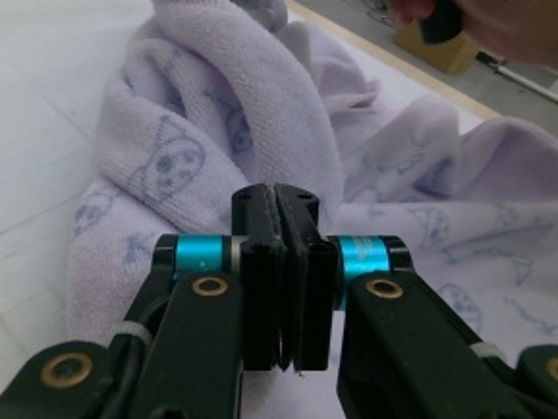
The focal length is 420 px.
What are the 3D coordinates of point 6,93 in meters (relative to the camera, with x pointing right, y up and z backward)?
(-0.148, 0.063, -0.210)

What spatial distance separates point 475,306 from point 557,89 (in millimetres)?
3524

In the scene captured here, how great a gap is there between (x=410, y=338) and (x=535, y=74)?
3792 millimetres

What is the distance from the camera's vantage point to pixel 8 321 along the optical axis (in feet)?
0.429

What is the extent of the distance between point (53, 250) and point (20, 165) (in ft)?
0.172

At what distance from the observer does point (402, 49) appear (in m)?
2.737

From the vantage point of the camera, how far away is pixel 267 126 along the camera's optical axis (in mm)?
162

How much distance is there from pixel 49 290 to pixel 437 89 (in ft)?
1.380

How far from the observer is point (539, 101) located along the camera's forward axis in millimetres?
2905

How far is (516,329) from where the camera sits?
0.681ft

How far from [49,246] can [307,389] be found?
0.112m

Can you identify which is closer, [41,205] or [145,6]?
[41,205]

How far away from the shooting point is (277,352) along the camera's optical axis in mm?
86

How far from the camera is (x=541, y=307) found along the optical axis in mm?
222

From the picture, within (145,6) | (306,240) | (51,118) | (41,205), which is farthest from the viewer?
(145,6)

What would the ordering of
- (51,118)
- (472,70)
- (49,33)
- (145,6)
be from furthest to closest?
(472,70) → (145,6) → (49,33) → (51,118)

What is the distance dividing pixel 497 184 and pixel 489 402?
0.224 m

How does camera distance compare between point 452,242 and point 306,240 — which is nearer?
point 306,240

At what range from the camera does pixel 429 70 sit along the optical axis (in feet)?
8.636

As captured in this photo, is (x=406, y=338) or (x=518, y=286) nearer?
(x=406, y=338)

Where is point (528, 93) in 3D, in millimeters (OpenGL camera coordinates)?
(1629, 768, -2944)

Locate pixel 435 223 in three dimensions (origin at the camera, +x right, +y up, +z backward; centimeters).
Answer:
(7.6, -0.7, -21.6)

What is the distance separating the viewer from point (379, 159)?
9.11 inches
